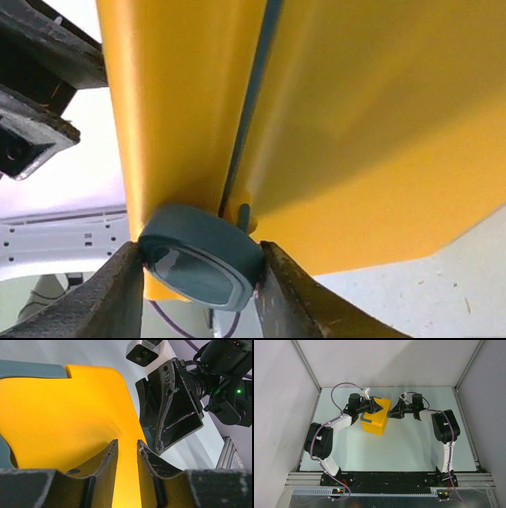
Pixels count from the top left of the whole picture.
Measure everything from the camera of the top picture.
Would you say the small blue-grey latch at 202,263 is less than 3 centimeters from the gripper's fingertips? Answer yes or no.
Yes
